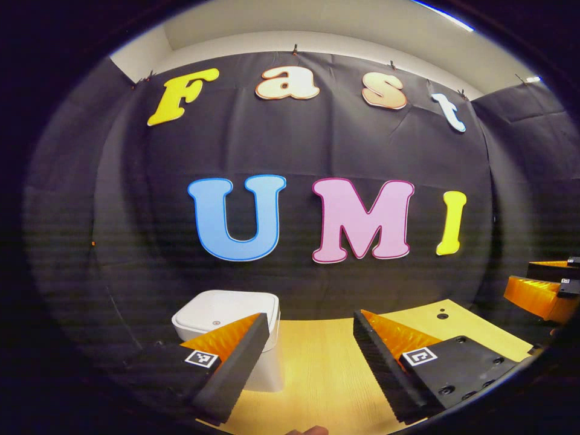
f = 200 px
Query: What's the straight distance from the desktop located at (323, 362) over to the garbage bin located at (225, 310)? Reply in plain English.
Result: It's about 37 centimetres.
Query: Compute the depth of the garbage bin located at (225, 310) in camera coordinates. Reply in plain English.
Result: 35 centimetres.
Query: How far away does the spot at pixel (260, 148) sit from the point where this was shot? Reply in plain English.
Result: Depth: 60 centimetres.
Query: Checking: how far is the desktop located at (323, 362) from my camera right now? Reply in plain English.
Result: I'd say 43 centimetres.
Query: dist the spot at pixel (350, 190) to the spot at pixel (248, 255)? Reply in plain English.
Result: About 41 centimetres apart.
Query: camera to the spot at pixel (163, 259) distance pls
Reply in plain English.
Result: About 64 centimetres.
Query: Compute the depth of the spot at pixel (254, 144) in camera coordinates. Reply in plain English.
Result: I'd say 60 centimetres.
